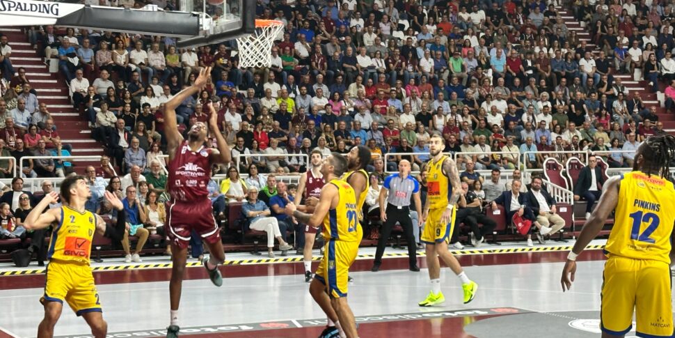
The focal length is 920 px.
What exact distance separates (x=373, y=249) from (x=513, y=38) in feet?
39.7

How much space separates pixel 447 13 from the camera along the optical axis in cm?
2647

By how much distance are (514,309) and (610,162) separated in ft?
39.8

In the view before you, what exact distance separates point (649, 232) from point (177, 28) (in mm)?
6900

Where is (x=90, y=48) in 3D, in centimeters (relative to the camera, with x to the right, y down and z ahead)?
(-543, -264, 2014)

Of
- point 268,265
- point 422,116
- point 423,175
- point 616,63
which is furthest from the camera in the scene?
point 616,63

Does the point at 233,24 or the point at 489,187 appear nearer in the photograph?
the point at 233,24

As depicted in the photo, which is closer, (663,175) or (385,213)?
(663,175)

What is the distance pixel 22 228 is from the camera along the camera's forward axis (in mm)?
14734

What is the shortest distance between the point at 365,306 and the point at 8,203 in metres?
7.14

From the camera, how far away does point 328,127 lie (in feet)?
65.7

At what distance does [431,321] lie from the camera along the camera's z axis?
9.92m

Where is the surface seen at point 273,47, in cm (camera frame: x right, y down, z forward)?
(-152, -290, 2198)

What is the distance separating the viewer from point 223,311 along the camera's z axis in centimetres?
1055

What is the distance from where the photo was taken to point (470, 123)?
72.3 ft

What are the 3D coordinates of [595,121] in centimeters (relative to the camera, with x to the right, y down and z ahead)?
(671, -123, 2391)

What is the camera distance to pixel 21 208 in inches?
581

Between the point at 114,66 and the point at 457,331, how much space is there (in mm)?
12556

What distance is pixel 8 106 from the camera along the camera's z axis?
17.8 m

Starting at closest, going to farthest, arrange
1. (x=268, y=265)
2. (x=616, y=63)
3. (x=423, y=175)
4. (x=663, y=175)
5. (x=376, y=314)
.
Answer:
(x=663, y=175)
(x=376, y=314)
(x=268, y=265)
(x=423, y=175)
(x=616, y=63)

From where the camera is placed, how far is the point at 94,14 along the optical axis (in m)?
10.7

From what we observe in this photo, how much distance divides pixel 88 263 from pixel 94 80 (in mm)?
12425

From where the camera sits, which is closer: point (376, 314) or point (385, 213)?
point (376, 314)
